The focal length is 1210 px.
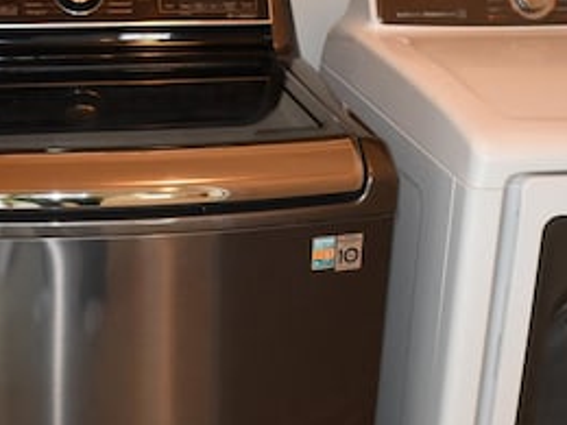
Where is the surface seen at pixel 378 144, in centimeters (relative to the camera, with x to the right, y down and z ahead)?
(12, -9, 154)

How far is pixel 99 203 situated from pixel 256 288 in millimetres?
230

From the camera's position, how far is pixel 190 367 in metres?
1.52

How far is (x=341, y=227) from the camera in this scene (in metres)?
1.51

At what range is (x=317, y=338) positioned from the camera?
1.56 meters

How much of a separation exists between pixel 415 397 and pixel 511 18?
69 cm

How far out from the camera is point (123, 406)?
1518 mm

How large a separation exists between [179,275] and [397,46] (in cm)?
64

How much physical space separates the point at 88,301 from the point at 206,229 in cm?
17

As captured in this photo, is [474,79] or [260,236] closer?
[260,236]

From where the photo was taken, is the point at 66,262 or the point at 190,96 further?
the point at 190,96

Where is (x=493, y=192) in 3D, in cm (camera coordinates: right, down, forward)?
(27, -2, 157)

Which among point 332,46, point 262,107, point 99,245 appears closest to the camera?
point 99,245

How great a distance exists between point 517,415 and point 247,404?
1.33ft

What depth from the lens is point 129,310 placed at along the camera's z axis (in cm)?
147

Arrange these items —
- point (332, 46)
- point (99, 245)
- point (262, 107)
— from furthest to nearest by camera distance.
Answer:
point (332, 46) → point (262, 107) → point (99, 245)

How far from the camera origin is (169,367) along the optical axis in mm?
1509

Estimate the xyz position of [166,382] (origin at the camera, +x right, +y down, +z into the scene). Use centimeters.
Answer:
(-15, 22, 152)

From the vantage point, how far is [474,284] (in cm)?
162

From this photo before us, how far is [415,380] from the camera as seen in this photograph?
5.85ft

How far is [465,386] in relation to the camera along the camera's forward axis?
5.52ft

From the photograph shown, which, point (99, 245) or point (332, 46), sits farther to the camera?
point (332, 46)

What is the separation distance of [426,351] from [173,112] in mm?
498
